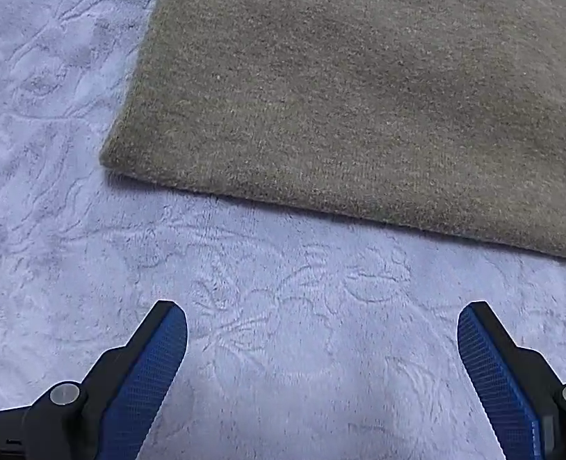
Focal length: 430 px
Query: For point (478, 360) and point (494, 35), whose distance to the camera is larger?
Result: Probably point (494, 35).
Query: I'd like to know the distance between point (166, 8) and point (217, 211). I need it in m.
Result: 0.099 metres or so.
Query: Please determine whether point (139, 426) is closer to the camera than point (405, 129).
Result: Yes.
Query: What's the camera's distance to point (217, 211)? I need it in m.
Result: It's about 0.189 metres away.
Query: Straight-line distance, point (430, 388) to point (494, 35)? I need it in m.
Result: Around 0.182 metres, point to point.
